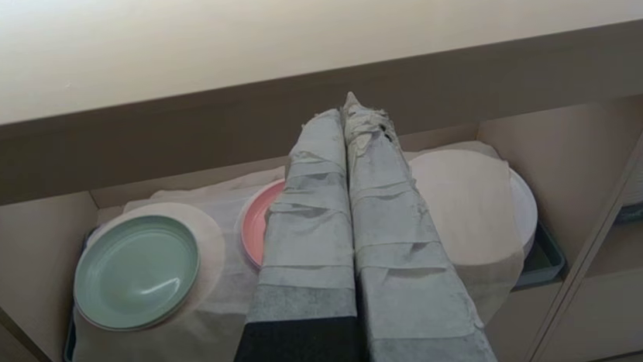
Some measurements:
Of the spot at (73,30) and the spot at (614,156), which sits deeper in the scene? The spot at (614,156).
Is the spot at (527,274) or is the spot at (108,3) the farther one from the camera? The spot at (527,274).
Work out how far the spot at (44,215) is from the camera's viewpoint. Around 72.9 cm.
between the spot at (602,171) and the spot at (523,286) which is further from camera The spot at (523,286).
